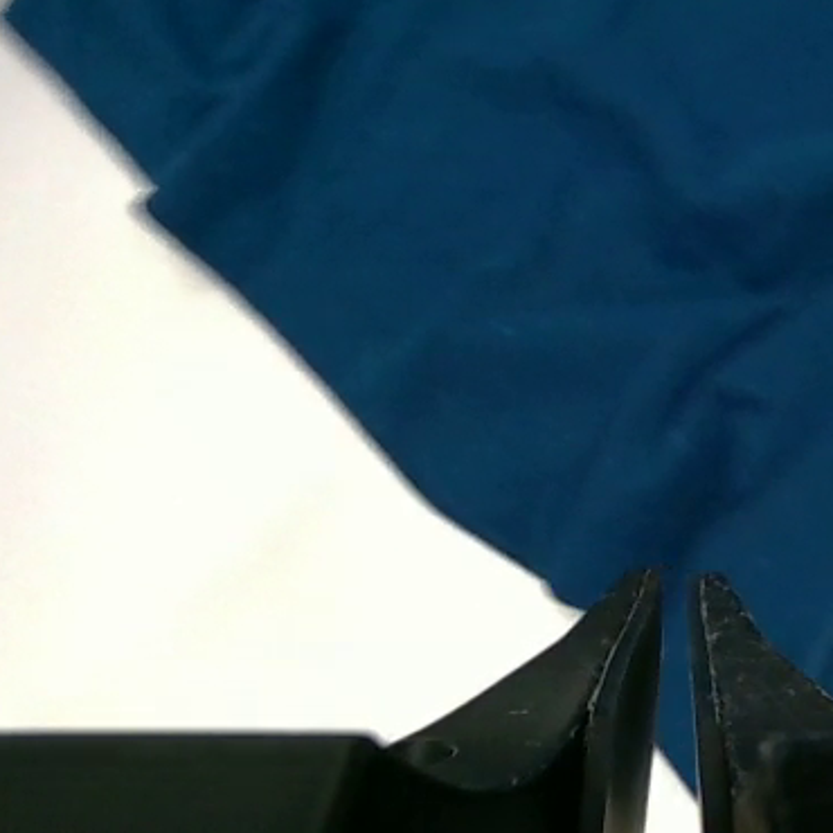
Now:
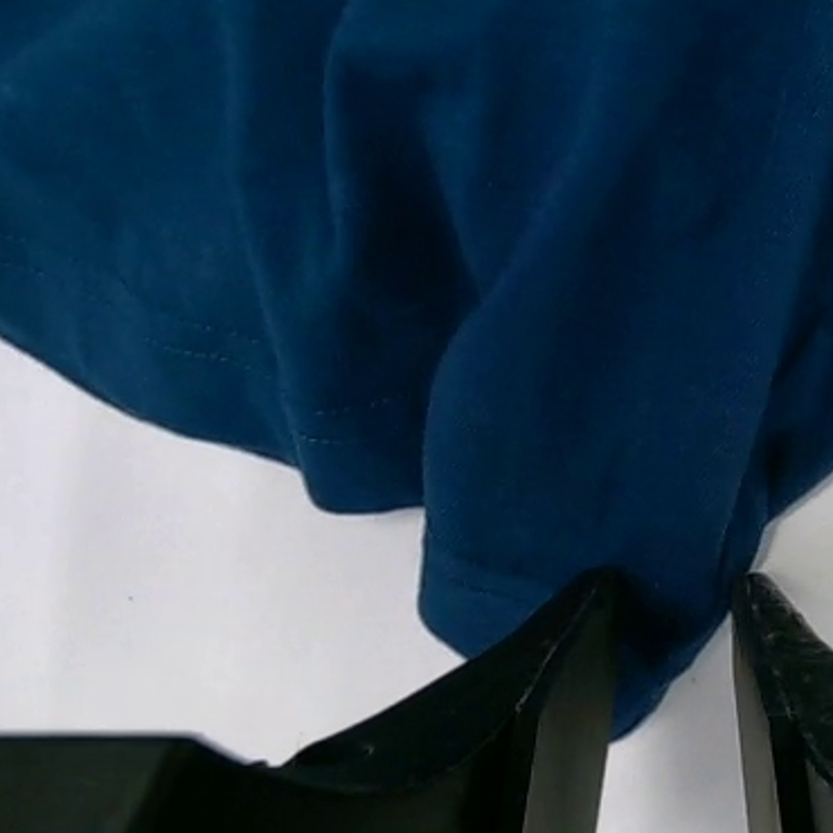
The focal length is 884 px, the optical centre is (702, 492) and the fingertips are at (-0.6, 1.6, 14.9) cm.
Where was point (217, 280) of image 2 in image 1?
[565, 453]
